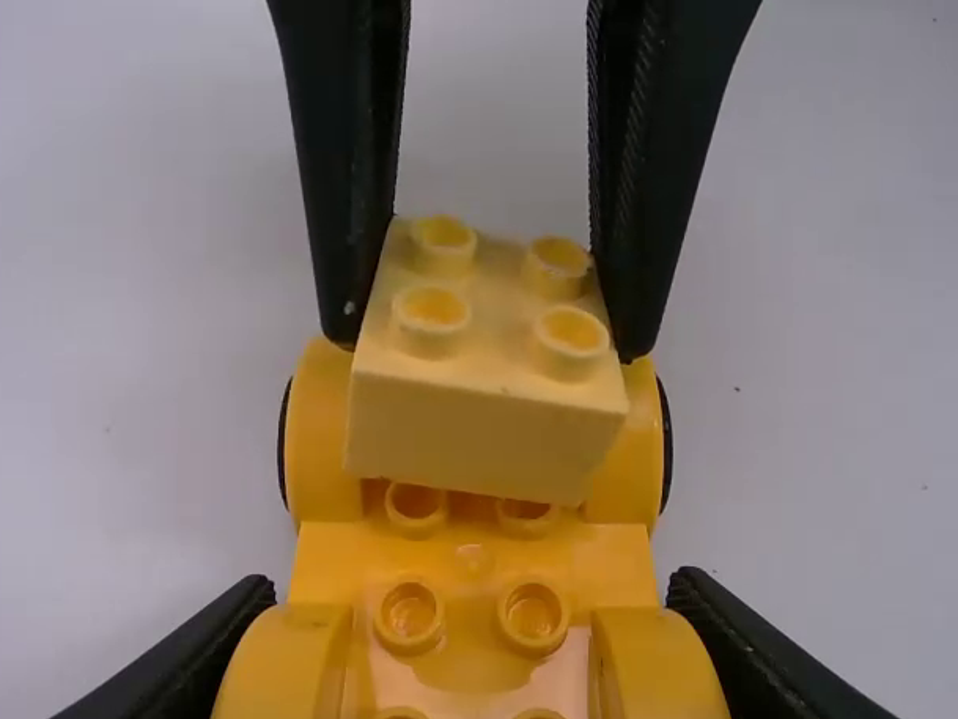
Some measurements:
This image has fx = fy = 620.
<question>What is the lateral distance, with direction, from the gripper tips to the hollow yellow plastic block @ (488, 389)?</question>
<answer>right by 0.2 cm</answer>
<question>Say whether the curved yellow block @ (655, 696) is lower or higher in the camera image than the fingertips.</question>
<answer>lower</answer>
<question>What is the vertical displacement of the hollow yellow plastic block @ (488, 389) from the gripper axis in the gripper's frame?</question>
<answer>up by 4.1 cm</answer>
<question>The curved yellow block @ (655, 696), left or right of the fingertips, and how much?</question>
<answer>right by 2.0 cm</answer>
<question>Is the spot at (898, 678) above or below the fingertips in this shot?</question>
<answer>below</answer>
